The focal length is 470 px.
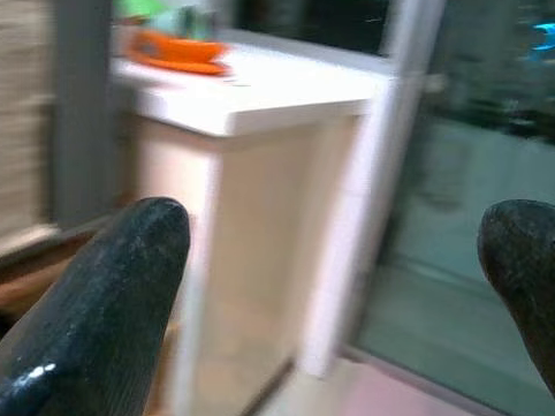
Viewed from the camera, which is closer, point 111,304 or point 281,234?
point 111,304

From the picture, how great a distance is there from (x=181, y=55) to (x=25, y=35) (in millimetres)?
508

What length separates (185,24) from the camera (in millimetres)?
901

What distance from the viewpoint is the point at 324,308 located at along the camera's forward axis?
1182mm

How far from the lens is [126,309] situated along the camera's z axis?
0.070m

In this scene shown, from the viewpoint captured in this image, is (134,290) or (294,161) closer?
(134,290)

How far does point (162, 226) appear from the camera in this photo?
0.084 meters

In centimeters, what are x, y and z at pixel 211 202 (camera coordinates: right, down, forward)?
(-9.2, -0.8, 64.8)

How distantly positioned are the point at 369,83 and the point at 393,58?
0.265ft

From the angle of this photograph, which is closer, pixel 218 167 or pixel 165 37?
pixel 218 167

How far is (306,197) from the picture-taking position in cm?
92.0

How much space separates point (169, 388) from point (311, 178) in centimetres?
44.8

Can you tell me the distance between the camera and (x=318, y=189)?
94.6 cm

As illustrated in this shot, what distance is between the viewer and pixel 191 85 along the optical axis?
28.08 inches

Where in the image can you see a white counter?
(264, 98)

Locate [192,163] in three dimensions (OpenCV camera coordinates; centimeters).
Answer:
(-11.7, -6.2, 64.3)

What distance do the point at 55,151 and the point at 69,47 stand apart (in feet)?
0.329

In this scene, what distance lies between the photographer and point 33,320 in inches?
2.49
